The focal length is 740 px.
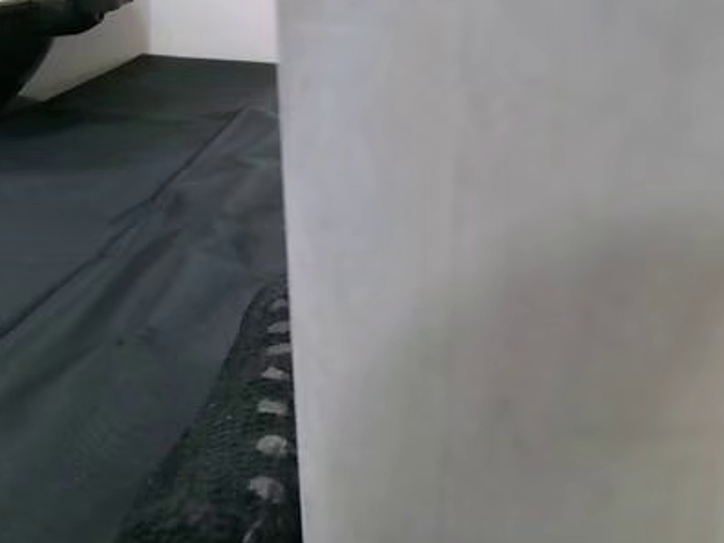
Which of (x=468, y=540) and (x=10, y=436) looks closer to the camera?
(x=468, y=540)

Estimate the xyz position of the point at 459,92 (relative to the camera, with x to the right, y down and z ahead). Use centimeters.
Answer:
(0.6, -1.2, 4.7)

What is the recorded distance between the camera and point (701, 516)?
0.06 metres

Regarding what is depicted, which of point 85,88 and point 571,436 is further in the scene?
point 85,88

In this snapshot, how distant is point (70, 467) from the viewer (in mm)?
231

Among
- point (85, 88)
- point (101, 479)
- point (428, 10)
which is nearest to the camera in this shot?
point (428, 10)

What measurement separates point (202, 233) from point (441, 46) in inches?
13.05

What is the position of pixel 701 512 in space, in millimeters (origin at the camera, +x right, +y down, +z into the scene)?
(26, 19, 56)

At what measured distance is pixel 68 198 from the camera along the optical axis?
40.2cm

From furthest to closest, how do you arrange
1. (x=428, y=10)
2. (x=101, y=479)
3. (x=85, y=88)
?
1. (x=85, y=88)
2. (x=101, y=479)
3. (x=428, y=10)

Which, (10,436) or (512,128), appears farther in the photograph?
(10,436)

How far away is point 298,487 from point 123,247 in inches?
12.17

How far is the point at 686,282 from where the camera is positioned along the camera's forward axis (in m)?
0.05

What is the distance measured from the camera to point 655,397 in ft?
0.17

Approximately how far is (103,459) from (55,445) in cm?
1.7

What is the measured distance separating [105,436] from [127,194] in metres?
0.19

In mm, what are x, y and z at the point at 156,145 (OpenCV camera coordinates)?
(-131, -81, 480)

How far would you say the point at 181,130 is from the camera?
508 mm

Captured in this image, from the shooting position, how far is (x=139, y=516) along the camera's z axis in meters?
0.06

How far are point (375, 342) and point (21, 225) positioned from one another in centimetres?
35.8

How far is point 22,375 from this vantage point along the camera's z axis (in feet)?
0.88

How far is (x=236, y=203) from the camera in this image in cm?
40.0
